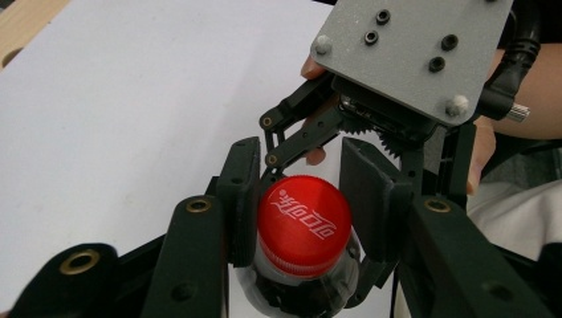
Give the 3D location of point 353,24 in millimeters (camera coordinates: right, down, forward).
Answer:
(24, -44, 94)

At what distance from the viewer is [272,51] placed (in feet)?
1.304

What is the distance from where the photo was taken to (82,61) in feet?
1.169

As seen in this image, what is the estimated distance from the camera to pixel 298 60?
39.5 centimetres

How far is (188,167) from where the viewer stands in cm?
31.1

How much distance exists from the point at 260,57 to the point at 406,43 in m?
0.325

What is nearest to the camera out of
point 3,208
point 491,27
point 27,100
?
point 491,27

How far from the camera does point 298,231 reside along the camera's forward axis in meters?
0.091

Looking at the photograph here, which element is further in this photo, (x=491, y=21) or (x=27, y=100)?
(x=27, y=100)

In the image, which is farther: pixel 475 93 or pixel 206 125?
pixel 206 125

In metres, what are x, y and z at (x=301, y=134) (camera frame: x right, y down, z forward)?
(0.011, -0.014, 0.161)

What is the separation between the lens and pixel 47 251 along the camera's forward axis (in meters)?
0.262

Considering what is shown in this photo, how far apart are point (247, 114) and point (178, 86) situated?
0.094 metres

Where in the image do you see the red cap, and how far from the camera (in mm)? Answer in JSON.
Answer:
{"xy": [302, 220], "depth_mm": 97}

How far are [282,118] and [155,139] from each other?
0.212 meters

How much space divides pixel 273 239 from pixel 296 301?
0.041m

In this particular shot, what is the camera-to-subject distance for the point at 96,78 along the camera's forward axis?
0.348 m

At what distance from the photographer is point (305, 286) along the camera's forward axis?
111mm
